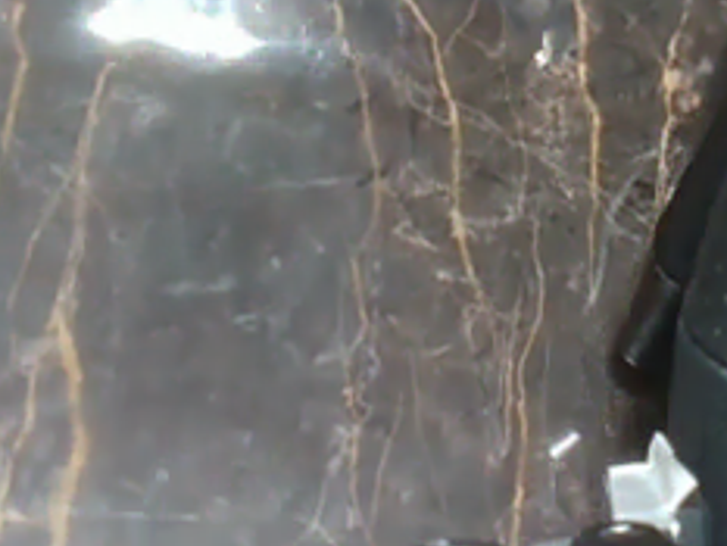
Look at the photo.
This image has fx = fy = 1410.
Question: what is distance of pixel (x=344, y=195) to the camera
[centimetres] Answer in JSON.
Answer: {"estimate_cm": 35.7}

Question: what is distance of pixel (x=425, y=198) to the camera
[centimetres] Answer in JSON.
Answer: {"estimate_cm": 35.8}

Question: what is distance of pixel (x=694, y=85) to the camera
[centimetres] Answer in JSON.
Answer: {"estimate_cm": 37.6}

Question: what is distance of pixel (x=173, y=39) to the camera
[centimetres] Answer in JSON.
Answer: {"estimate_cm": 37.0}

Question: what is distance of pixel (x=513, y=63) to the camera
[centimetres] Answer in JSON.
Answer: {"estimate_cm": 37.5}

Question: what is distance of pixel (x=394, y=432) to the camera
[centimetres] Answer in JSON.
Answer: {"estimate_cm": 33.4}

